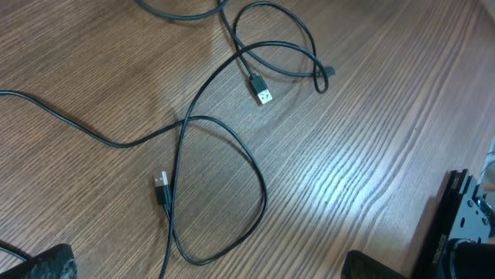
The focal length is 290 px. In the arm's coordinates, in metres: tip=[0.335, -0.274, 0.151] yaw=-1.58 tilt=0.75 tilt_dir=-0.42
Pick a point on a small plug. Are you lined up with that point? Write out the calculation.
Small plug: pixel (258, 84)
Where the gripper would land if lowered straight down: (143, 238)
Gap right in the picture ≈ 0.114 m
Gap up in the picture ≈ 0.163 m
Picture right, in the arm's axes = (cos(yaw), sin(yaw)) = (cos(-1.58), sin(-1.58)) = (-0.009, -1.000)
Picture up, in the arm's axes = (-sin(yaw), cos(yaw)) = (1.000, -0.009)
Move = gap right × picture right + gap up × picture up = 0.114 × (-0.009, -1.000) + 0.163 × (1.000, -0.009) = (0.162, -0.115) m
Target = tip + move = (0.335, -0.274) + (0.162, -0.115) = (0.497, -0.389) m
Distance to move = √(0.162² + (-0.115)²) = 0.199 m
Lined up (within 0.02 m)? 0.199 ≥ 0.02, so no
